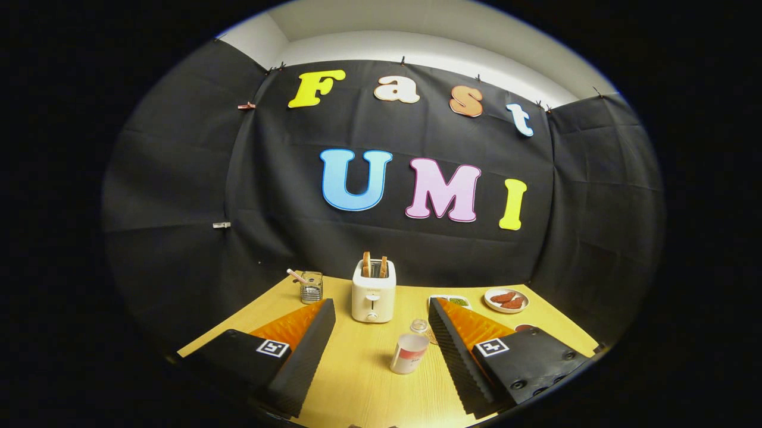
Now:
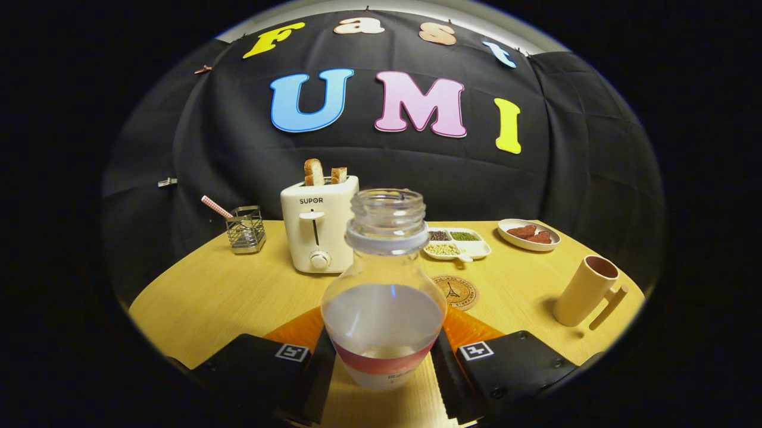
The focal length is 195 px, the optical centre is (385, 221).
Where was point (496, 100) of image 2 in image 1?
[507, 181]
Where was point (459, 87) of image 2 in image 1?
[477, 172]
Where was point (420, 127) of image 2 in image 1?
[440, 215]
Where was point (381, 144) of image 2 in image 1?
[409, 228]
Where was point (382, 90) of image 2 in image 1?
[414, 178]
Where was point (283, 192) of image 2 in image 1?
[353, 281]
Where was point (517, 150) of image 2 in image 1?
[516, 226]
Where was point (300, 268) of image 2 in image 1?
[357, 318]
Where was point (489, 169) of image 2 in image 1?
[491, 245]
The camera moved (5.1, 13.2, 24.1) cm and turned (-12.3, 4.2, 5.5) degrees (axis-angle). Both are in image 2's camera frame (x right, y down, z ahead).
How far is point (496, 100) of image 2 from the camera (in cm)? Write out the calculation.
Match in image 1: (507, 181)
Lens distortion: too large to triangulate
Depth ≈ 57.9 cm
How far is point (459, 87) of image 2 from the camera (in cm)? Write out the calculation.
Match in image 1: (477, 172)
Lens distortion: too large to triangulate
Depth ≈ 55.0 cm
